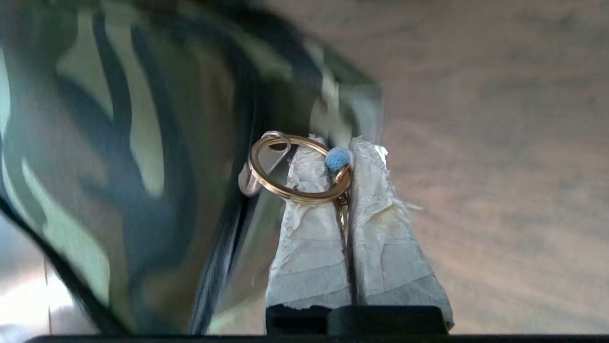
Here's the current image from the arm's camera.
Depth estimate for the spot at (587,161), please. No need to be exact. 20 centimetres
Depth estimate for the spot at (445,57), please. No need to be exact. 24 centimetres
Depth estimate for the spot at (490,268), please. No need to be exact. 24 centimetres
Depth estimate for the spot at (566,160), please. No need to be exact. 20 centimetres
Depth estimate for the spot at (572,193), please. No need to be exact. 20 centimetres
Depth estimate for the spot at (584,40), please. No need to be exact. 19 centimetres
